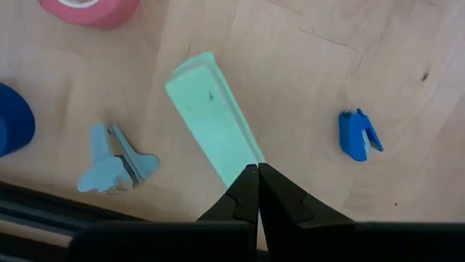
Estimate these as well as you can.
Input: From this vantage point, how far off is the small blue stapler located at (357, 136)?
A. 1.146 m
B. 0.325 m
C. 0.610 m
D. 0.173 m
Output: D. 0.173 m
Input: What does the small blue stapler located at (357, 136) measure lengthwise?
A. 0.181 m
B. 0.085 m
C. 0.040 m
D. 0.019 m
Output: C. 0.040 m
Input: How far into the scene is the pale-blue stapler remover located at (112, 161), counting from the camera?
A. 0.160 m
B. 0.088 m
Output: A. 0.160 m
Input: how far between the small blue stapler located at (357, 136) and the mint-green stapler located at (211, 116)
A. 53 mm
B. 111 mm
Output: B. 111 mm
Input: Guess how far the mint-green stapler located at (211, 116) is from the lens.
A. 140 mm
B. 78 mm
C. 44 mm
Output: A. 140 mm
